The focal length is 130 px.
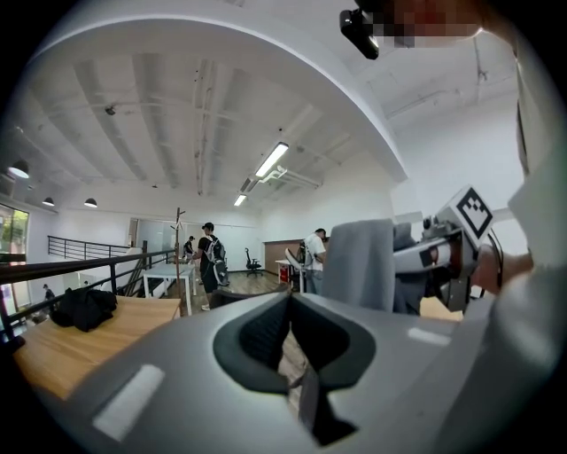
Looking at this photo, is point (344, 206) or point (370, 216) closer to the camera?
point (370, 216)

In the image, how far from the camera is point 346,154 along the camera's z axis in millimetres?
2777

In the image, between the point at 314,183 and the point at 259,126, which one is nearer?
the point at 259,126

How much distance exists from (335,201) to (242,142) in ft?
8.498

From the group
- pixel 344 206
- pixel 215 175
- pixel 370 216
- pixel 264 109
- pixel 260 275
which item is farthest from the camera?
pixel 260 275

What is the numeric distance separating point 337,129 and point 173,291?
5462mm

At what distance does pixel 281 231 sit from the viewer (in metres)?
4.958

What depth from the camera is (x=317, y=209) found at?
139.98 inches

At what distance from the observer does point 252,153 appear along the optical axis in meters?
3.110

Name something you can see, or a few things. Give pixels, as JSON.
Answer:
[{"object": "garment", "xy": [361, 263]}]

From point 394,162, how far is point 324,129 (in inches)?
60.39

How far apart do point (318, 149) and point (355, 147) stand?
32.73 inches

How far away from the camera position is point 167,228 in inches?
189.86

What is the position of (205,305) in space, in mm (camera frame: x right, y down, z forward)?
(-1691, 1663, 2297)

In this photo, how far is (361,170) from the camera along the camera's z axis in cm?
254.5

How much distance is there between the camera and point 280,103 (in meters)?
1.788

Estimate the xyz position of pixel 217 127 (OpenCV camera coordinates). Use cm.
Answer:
(-141.2, -199.5, 217.3)

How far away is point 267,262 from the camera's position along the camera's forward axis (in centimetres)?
589.9
